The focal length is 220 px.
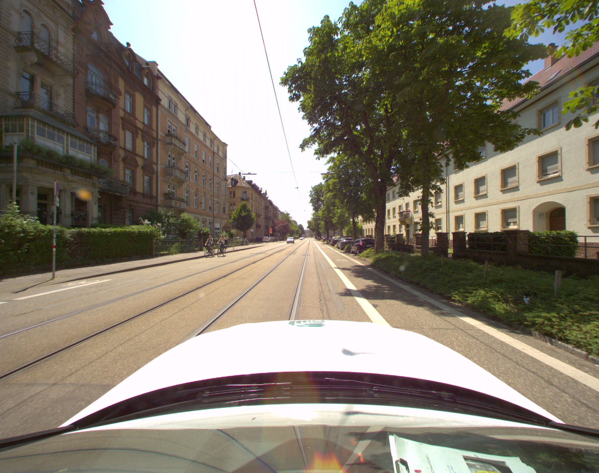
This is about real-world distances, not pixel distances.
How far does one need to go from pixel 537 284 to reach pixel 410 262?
431 centimetres

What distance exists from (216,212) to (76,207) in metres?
24.5

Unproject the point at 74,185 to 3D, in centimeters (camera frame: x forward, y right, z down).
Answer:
(1480, -1513, -323)

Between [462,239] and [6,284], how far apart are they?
19.5 m

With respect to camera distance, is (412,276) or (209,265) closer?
(412,276)

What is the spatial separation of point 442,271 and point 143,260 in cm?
1564

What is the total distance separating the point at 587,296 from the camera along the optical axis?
3496mm

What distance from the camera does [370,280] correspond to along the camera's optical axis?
25.6 feet

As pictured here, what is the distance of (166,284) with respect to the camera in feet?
23.7

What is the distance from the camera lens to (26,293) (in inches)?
241

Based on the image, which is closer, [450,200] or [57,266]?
[57,266]

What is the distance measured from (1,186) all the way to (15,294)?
11860 millimetres

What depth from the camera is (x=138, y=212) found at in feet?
74.7

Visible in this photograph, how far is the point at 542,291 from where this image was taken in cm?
404

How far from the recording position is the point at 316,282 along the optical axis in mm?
7423

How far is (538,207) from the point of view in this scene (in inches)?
566

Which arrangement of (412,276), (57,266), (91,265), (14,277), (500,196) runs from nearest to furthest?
(412,276), (14,277), (57,266), (91,265), (500,196)

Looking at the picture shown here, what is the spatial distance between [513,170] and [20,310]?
81.2ft

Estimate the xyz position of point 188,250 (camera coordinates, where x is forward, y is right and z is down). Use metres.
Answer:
(20.98, -10.81, 1.40)

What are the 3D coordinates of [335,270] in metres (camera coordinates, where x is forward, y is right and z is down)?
(10.06, 1.44, 1.57)

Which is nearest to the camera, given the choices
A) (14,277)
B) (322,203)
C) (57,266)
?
(14,277)

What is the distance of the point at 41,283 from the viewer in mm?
7374

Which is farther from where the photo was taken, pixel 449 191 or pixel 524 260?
pixel 449 191
